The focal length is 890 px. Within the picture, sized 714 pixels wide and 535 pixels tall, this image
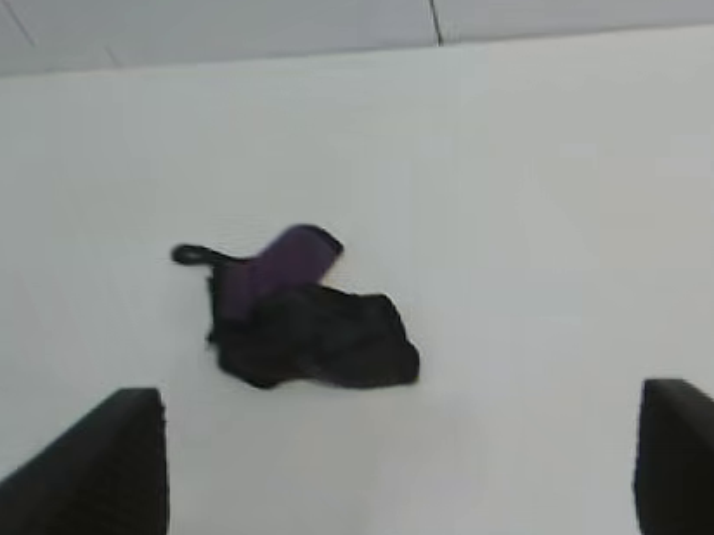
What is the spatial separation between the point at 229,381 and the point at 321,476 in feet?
0.247

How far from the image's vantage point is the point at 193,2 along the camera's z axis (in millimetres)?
592

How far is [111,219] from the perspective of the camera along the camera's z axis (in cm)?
55.2

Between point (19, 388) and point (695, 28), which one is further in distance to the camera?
point (695, 28)

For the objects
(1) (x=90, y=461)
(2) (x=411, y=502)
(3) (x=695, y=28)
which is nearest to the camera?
(1) (x=90, y=461)

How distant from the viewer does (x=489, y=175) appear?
0.507 m

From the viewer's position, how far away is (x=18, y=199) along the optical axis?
585 millimetres

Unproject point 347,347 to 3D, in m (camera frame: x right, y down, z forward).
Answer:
(-0.004, 0.036, 0.408)

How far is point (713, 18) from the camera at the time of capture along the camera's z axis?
0.542 meters

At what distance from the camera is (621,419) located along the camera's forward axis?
0.388 metres

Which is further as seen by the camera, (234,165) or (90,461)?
(234,165)

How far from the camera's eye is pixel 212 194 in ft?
1.794

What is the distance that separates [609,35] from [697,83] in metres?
0.072

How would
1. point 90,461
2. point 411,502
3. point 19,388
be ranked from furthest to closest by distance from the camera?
point 19,388, point 411,502, point 90,461

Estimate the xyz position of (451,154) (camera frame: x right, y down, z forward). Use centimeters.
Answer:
(5.6, -6.7, 52.4)

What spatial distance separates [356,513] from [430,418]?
2.14 inches

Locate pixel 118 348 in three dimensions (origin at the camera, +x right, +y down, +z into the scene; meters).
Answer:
(-0.126, 0.043, 0.478)

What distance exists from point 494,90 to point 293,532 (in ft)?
0.997

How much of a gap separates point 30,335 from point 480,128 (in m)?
0.284

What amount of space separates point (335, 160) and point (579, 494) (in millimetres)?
259

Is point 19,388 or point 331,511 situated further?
point 19,388

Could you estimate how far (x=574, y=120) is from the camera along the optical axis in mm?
523

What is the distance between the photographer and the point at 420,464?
1.292ft
